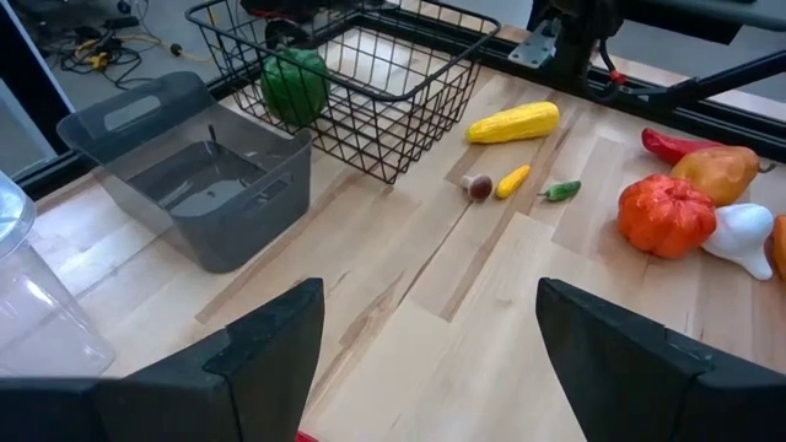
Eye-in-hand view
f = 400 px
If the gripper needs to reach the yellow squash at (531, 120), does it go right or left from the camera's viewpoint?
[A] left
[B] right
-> B
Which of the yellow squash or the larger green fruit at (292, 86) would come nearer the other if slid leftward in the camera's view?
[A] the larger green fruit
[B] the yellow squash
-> B
